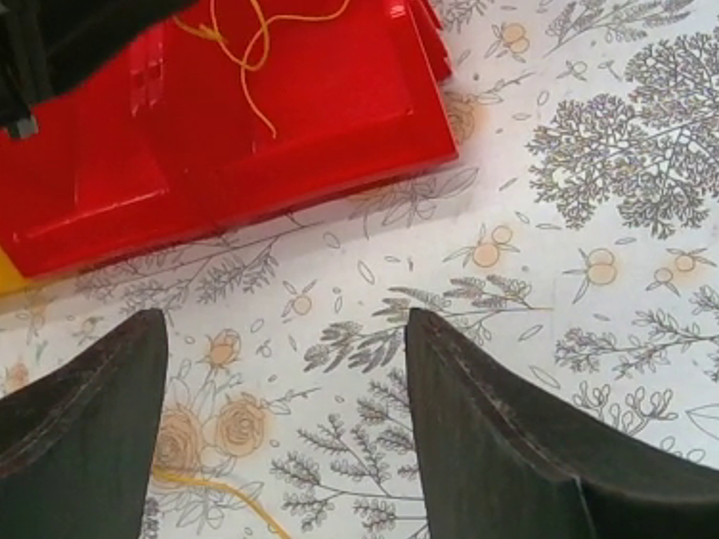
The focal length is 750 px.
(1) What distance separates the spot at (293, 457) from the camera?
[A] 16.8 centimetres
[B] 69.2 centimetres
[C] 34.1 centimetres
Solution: [C] 34.1 centimetres
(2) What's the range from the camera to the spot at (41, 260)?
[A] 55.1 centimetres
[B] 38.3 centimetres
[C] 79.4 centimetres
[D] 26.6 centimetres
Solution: [B] 38.3 centimetres
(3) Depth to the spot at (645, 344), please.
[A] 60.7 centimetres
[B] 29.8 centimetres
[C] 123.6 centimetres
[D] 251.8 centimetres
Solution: [B] 29.8 centimetres
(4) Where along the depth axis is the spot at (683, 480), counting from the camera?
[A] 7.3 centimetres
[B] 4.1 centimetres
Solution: [A] 7.3 centimetres
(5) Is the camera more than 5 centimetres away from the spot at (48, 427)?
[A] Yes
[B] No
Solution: [A] Yes
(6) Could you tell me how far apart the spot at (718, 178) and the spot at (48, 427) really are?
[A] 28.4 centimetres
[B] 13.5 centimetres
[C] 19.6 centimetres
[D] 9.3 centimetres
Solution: [A] 28.4 centimetres
